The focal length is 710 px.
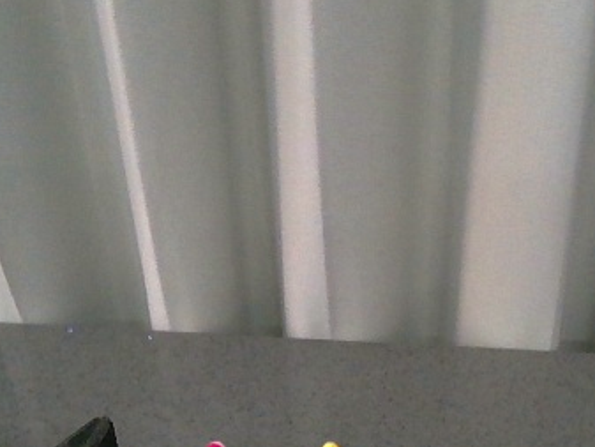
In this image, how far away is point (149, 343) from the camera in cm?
65.2

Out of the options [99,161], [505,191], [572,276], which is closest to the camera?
[505,191]

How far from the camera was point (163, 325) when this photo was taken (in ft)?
2.22

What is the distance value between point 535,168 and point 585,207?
0.07 m

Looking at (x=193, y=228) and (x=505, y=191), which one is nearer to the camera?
(x=505, y=191)

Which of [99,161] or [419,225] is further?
[99,161]

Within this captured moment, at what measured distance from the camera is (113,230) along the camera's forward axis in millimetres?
692

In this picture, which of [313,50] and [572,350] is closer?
[313,50]

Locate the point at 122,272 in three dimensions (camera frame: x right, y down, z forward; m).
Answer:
(-0.173, 0.050, 0.708)

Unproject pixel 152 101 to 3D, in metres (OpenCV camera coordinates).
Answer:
(-0.114, -0.095, 0.574)

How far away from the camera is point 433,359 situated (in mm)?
606

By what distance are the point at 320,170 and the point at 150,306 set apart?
0.755 feet

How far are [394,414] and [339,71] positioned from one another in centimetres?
26.7

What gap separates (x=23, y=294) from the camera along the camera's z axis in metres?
0.68

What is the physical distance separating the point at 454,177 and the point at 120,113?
0.28 metres

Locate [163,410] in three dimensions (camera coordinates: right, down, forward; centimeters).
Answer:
(-10.8, 15.1, 56.1)

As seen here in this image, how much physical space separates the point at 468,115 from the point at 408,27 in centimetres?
8.4

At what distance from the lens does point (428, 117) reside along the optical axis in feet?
1.90

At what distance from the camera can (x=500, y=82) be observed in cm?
53.2

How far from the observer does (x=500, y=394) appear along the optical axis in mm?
553

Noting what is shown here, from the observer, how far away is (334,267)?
609 millimetres

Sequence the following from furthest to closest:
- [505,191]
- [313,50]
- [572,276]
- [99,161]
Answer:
[99,161]
[572,276]
[505,191]
[313,50]

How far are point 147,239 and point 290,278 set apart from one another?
0.428 ft
